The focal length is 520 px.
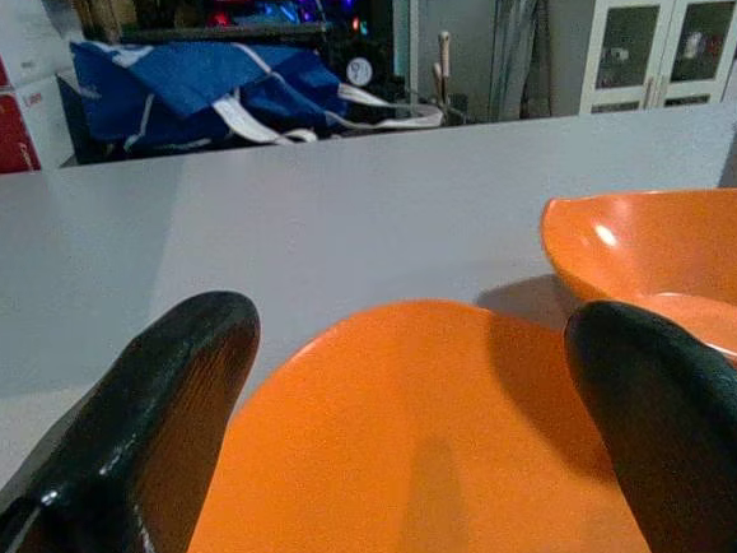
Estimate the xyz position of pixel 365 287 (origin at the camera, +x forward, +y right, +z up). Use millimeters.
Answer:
(348, -2, -8)

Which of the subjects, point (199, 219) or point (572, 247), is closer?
point (572, 247)

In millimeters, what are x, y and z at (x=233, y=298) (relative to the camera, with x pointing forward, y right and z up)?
(95, -25, -4)

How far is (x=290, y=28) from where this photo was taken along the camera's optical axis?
36.23 inches

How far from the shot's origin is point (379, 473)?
21.7 cm

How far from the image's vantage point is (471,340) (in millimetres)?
277

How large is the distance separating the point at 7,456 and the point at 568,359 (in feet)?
0.823

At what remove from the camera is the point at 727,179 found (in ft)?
1.250

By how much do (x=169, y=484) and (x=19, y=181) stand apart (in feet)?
2.136

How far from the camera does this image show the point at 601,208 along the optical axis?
0.323 m

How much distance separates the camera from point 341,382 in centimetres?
25.6

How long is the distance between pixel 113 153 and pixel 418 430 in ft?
2.206

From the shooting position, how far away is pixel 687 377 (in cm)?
7.0

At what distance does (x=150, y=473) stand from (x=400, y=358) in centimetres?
21.5

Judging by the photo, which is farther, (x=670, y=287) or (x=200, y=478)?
(x=670, y=287)

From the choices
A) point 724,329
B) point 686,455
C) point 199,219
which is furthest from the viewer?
point 199,219

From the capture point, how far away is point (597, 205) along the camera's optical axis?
0.323 m

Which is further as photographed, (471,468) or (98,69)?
(98,69)

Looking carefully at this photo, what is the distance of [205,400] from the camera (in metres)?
0.076

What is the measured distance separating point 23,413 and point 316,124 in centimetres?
61.7

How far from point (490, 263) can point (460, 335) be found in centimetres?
10.7

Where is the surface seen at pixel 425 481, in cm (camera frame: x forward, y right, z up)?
(21.3, 2.4, -8.5)

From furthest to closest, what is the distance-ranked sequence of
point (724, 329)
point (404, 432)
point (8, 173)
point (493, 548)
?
point (8, 173) → point (724, 329) → point (404, 432) → point (493, 548)
